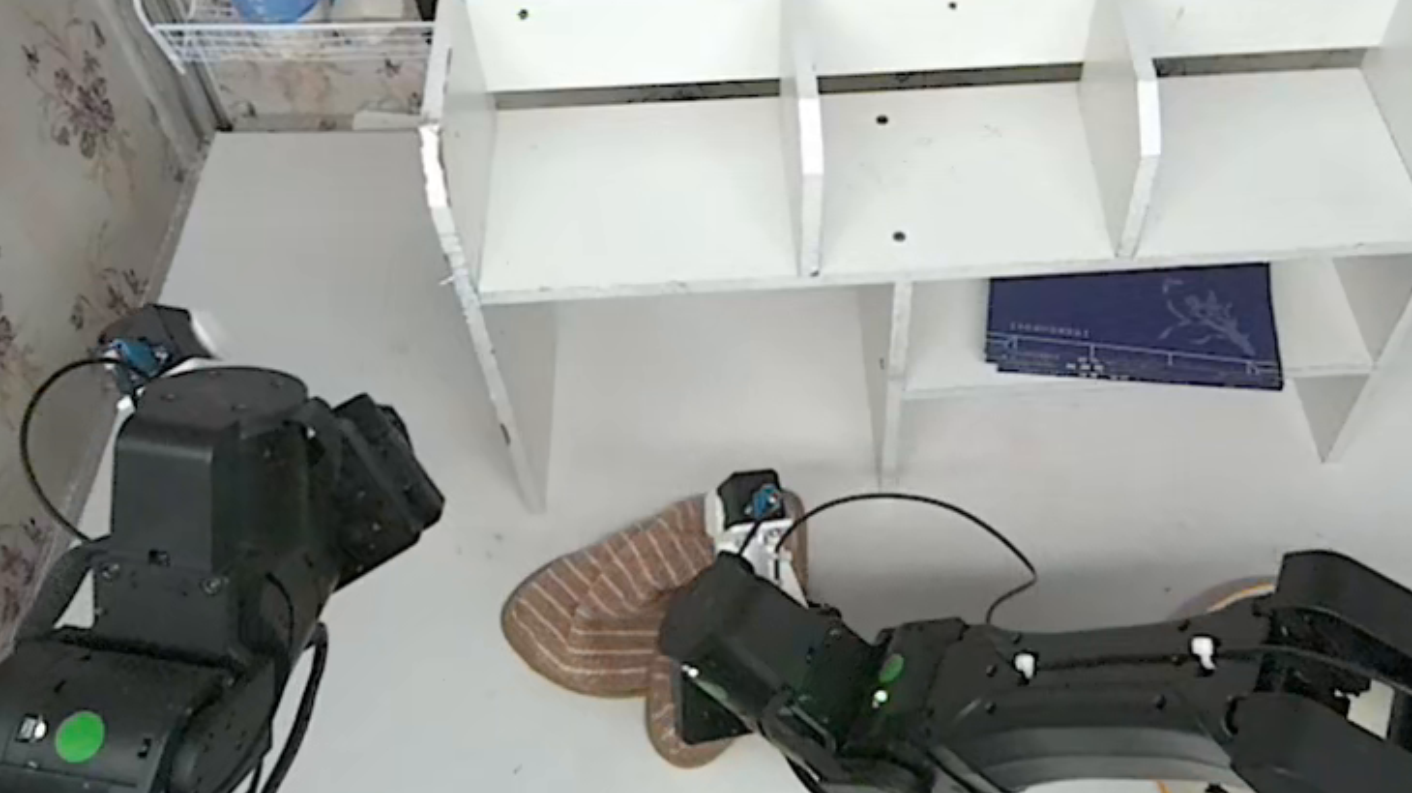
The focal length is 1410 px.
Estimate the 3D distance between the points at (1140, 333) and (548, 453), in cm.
42.7
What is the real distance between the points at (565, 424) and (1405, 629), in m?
0.666
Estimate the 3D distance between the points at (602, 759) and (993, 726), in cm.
36.6
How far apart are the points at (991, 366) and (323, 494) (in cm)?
44.2
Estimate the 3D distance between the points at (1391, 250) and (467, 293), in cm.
53.7
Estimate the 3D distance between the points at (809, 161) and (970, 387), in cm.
25.3
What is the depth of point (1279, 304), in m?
0.947
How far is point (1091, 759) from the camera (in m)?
0.587
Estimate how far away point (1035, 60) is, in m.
0.877
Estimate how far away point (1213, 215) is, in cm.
84.1
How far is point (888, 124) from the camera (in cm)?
88.6
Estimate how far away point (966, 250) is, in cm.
81.5
